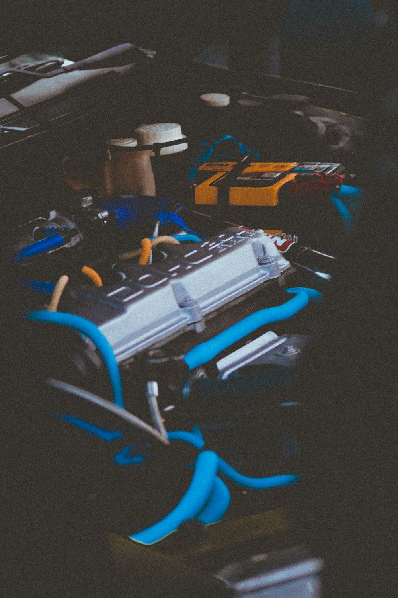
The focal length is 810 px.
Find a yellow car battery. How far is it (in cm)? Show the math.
Pixel: (263, 182)
Edge pixels: (195, 186), (344, 176)
Span in pixels = sqrt((344 - 195)**2 + (186 - 176)**2) = 149 px
Actual span ~ 33.5 cm
Distance = focal length * actual span / span in pixels = 810 * 33.5 / 149 = 182.1 cm
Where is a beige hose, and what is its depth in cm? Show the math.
Pixel: (152, 244)
Edge pixels: (119, 258), (176, 239)
Span in pixels = sqrt((176 - 119)**2 + (258 - 239)**2) = 60 px
Actual span ~ 11.7 cm
Distance = focal length * actual span / span in pixels = 810 * 11.7 / 60 = 157.9 cm
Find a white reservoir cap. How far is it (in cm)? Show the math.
Pixel: (162, 136)
Edge pixels: (135, 130), (187, 143)
Span in pixels = sqrt((187 - 135)**2 + (143 - 130)**2) = 54 px
Actual span ~ 12.2 cm
Distance = focal length * actual span / span in pixels = 810 * 12.2 / 54 = 183.0 cm
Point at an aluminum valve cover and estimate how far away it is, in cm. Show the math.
Pixel: (179, 289)
Edge pixels: (95, 323), (276, 248)
Span in pixels = sqrt((276 - 95)**2 + (323 - 248)**2) = 196 px
Actual span ~ 35.3 cm
Distance = focal length * actual span / span in pixels = 810 * 35.3 / 196 = 145.9 cm
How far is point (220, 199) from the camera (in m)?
1.823
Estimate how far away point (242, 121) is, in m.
2.081
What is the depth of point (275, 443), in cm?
142.4
